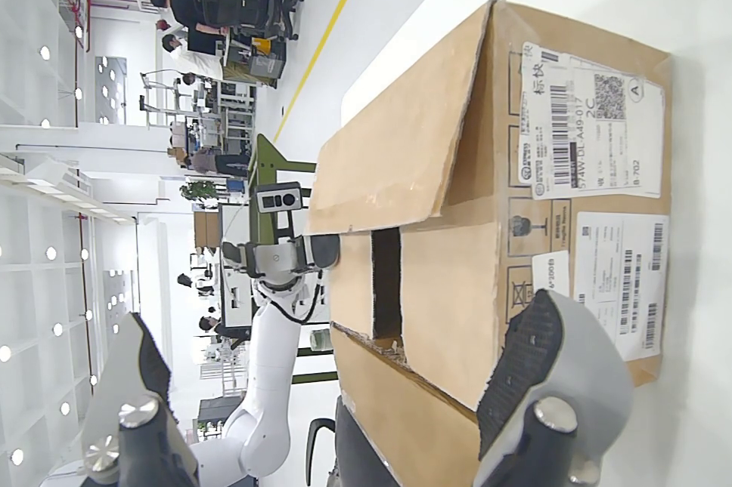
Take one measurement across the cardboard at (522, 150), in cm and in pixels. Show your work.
Actual size ≈ 34.4 cm
Endpoints: (347, 328), (633, 40)
Size in the image = √((633 − 347)² + (328 − 40)²) = 406 px
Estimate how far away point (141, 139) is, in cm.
536.4
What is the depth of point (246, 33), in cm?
323.4
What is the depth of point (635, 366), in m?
0.247
